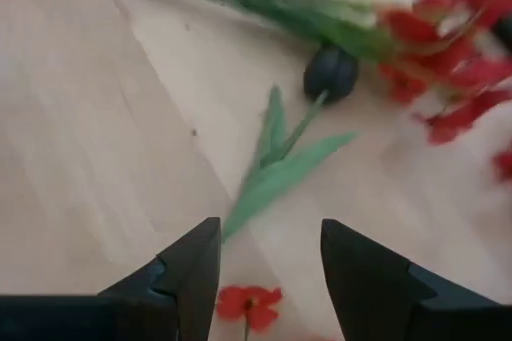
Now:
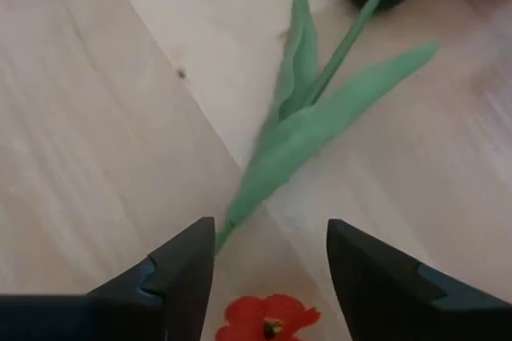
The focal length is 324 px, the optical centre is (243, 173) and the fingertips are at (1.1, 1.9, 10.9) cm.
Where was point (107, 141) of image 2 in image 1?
[140, 173]
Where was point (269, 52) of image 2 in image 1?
[252, 123]
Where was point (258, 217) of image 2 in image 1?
[242, 234]
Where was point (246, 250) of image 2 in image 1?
[234, 255]
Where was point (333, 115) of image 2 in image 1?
[295, 168]
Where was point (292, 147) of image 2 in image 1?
[268, 187]
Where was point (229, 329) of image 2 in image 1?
[222, 305]
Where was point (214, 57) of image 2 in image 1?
[216, 123]
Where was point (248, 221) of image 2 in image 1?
[235, 236]
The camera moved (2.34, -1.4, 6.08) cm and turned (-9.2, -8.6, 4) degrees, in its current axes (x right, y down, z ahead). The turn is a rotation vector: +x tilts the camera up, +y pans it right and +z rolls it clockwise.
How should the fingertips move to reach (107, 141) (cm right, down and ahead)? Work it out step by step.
Same point in image 1: (140, 173)
Lens distortion: small
Corrected for the turn = (140, 173) rotated by (9.2, 8.6, -4) degrees = (189, 127)
Disparity in x = 189 - 107 = 82 px
Pixels from centre = 189 - 243 = -54 px
Depth = (focal length * move right - pixels from centre * move ahead) / disparity = (324 * 2.34 - (-54) * 6.08) / 82 = (758.16 - (-328.32)) / 82 = 1086.48 / 82 = 13.2 cm
Right of the camera = (x - centre x) * depth / focal length = (107 - 243) * 13.2 / 324 = -5.5 cm
Down from the camera = (y - centre y) * depth / focal length = (141 - 173) * 13.2 / 324 = -1.3 cm
Offset = (right, down, depth) - fingertips = (-5.5, -1.3, 13.2) - (1.1, 1.9, 10.9) = (-6.6, -3.2, 2.3) cm
Is that point where the fingertips would close? no
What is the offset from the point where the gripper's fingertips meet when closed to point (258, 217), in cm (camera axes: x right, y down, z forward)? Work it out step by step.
Same point in image 1: (242, 234)
Lens distortion: small
Corrected for the turn = (242, 234) rotated by (9.2, 8.6, -4) degrees = (293, 180)
Disparity in y = 180 - 217 = -37 px
Pixels from centre = 180 - 173 = 7 px
Depth = (focal length * move down - pixels from centre * move ahead) / disparity = (324 * (-1.4) - 7 * 6.08) / (-37) = (-453.6 - 42.56) / (-37) = -496.16 / (-37) = 13.4 cm
Right of the camera = (x - centre x) * depth / focal length = (258 - 243) * 13.4 / 324 = 0.6 cm
Down from the camera = (y - centre y) * depth / focal length = (217 - 173) * 13.4 / 324 = 1.8 cm
Offset = (right, down, depth) - fingertips = (0.6, 1.8, 13.4) - (1.1, 1.9, 10.9) = (-0.5, -0.1, 2.5) cm
Is that point where the fingertips would close? no
